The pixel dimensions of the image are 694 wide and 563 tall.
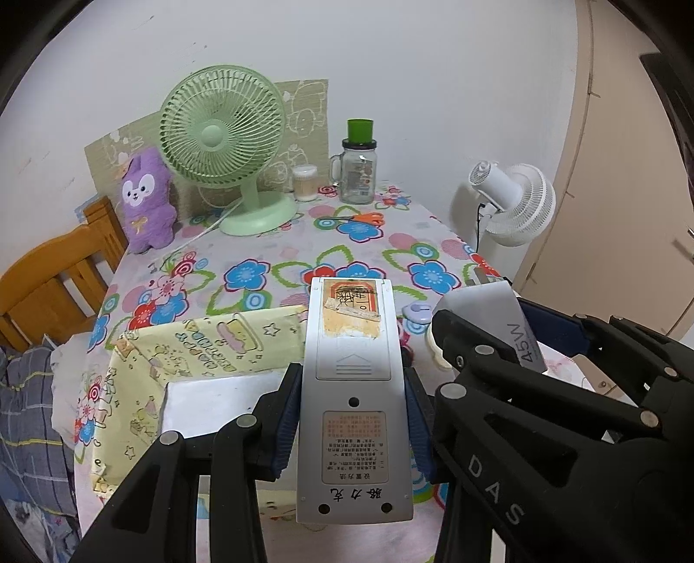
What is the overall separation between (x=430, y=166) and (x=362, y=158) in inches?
13.22

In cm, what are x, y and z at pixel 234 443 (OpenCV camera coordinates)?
(-3.3, 4.1, 6.4)

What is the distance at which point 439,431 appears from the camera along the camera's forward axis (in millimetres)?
62

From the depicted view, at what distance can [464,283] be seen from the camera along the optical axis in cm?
39.1

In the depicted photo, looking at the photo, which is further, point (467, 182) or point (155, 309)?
point (467, 182)

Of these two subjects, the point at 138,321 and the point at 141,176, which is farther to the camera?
the point at 141,176

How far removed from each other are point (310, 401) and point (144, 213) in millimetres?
557

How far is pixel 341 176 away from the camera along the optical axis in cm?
52.8

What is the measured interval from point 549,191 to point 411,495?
2.767 feet

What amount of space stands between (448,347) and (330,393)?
53mm

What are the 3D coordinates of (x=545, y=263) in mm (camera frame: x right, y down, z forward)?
(1002, -202, 1090)

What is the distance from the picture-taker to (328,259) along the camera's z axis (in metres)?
0.426

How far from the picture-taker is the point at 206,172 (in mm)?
345

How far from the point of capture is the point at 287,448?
8.0cm

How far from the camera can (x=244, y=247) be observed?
1.490 feet

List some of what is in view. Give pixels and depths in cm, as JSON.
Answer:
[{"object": "green lid", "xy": [360, 131], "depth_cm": 45.3}, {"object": "long silver-grey plastic remote control", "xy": [354, 390], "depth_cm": 10.6}, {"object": "table", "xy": [260, 260], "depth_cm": 42.7}]

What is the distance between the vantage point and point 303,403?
0.101 m

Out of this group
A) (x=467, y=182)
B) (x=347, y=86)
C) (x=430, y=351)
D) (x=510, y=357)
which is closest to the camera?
(x=510, y=357)
